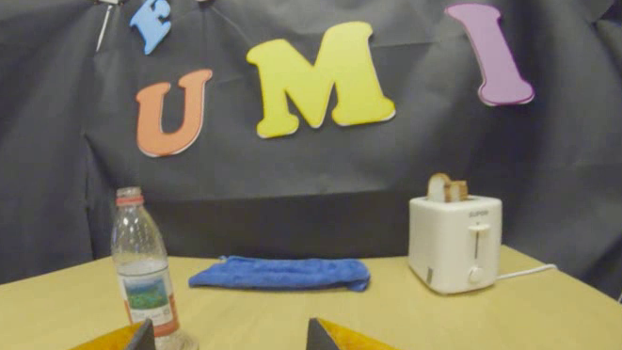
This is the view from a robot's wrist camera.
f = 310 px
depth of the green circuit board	not in frame
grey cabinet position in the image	not found
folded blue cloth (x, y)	(278,274)
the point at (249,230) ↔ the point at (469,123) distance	23.8 inches
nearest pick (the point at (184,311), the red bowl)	red bowl not found
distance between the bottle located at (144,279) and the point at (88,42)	54.2 inches
